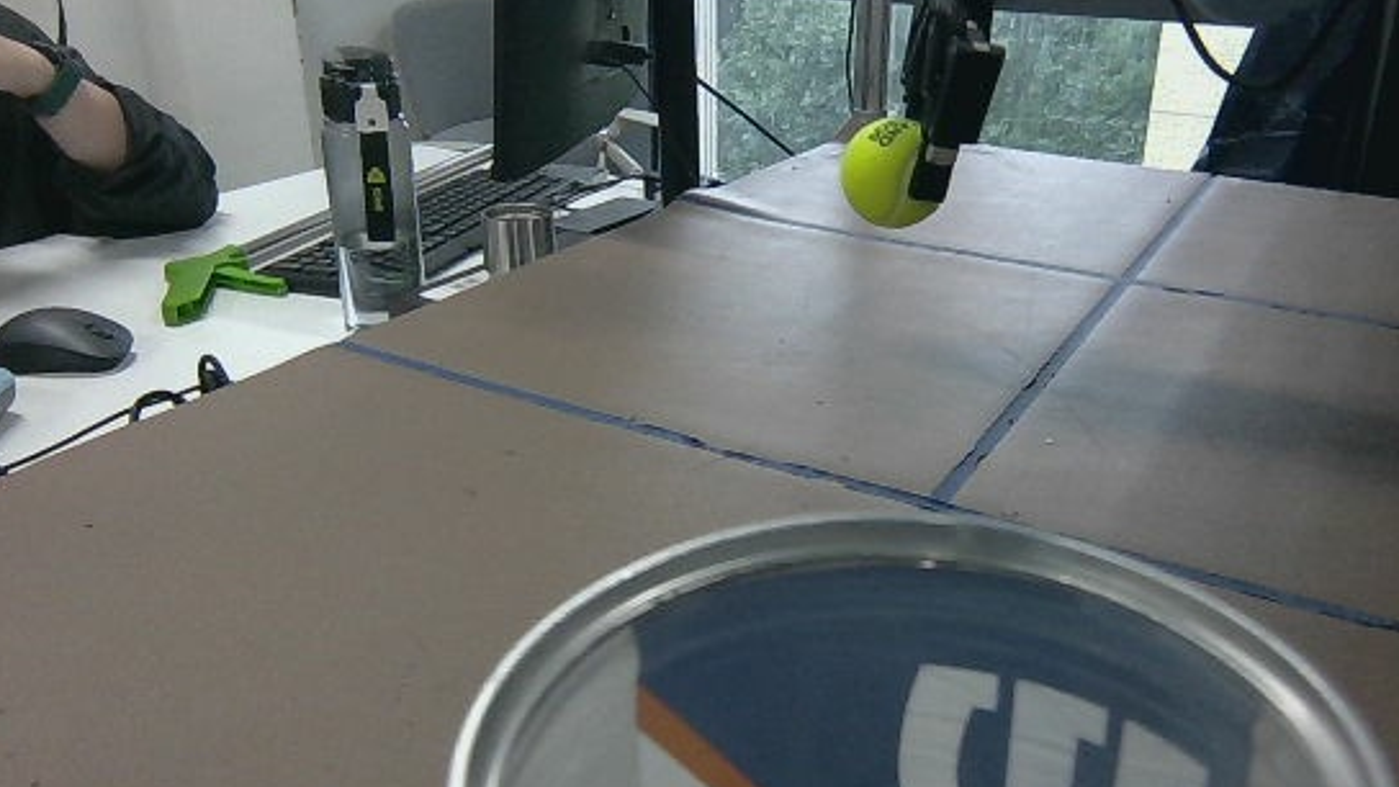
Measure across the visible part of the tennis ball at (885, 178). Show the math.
True span ≈ 6.4 cm
Endpoints: (874, 121), (896, 227)
Span in the image = √((896 − 874)² + (227 − 121)²) = 108 px
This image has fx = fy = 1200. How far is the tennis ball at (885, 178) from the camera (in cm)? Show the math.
Distance = focal length × true span ÷ span in the image = 1200 × 6.4 ÷ 108 = 71.1 cm
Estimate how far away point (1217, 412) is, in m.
0.685
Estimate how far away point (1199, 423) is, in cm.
67.0
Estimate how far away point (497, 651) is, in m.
0.457
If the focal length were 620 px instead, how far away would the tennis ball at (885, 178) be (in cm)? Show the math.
Distance = focal length × true span ÷ span in the image = 620 × 6.4 ÷ 108 = 36.7 cm
